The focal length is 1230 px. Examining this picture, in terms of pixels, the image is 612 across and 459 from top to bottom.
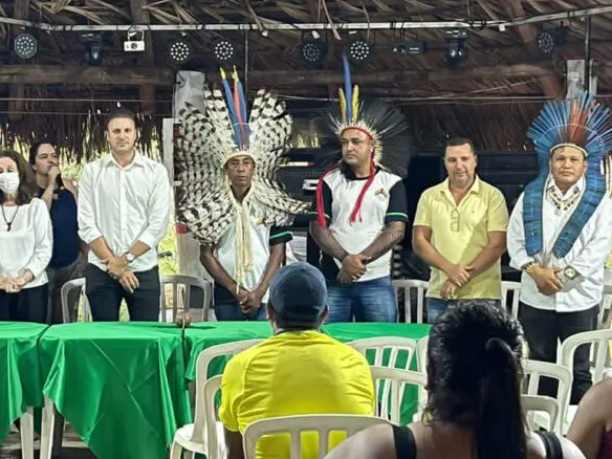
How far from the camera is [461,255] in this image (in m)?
5.94

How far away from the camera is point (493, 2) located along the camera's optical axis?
9202 mm

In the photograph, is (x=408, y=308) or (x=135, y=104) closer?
(x=408, y=308)

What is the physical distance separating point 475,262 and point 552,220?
40cm

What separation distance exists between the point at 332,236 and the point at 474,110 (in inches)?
184

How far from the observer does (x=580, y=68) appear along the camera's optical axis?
9.16 meters

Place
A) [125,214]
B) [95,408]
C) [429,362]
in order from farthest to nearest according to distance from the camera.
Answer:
[125,214] → [95,408] → [429,362]

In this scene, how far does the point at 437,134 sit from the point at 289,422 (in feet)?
25.9

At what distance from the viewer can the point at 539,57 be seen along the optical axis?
9364 millimetres

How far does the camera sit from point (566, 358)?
457 cm

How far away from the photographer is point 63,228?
683 cm

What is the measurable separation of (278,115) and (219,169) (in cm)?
42

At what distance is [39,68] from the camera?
938cm

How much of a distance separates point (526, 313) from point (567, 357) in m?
1.28

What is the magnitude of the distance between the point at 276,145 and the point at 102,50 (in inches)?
142

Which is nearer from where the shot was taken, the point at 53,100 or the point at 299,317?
the point at 299,317

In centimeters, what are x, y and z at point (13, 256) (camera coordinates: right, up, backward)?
(-141, -13, -586)

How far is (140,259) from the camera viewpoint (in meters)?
5.89

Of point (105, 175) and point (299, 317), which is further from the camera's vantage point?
point (105, 175)

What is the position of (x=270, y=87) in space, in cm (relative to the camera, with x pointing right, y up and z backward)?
(-28, 114, -989)

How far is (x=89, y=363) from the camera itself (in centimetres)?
480

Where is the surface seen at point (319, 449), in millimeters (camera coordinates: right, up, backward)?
(29, -515, -2934)

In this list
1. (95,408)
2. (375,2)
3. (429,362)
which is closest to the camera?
(429,362)
